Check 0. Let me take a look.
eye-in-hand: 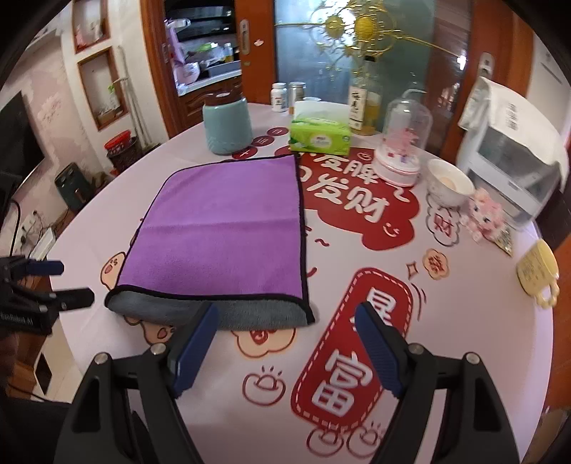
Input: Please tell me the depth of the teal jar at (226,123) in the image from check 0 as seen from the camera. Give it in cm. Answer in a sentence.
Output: It's 40.2 centimetres away.
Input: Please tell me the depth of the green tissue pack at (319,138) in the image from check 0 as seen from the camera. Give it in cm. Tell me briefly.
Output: 42.2 centimetres.
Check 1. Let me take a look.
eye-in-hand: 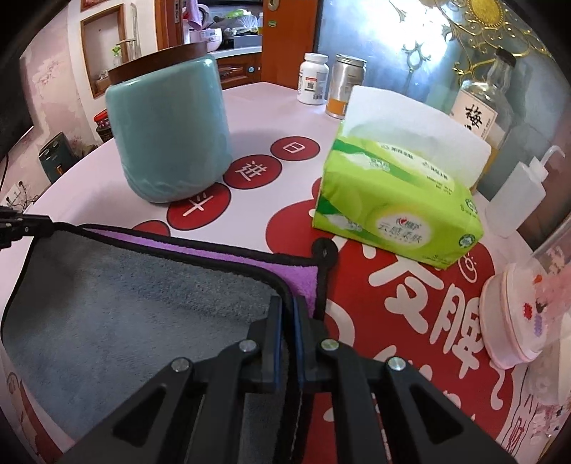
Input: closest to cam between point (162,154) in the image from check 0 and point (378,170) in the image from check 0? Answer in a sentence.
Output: It's point (378,170) in the image from check 0.
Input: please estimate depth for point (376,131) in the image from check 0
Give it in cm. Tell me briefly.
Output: 54.1 centimetres, roughly.
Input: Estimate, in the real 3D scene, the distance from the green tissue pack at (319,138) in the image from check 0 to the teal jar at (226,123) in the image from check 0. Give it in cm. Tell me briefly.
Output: About 20.1 centimetres, straight-line.
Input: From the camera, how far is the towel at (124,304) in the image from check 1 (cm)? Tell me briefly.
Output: Around 11.1 centimetres.
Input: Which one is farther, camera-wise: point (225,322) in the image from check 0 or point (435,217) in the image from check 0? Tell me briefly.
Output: Farther: point (435,217) in the image from check 0
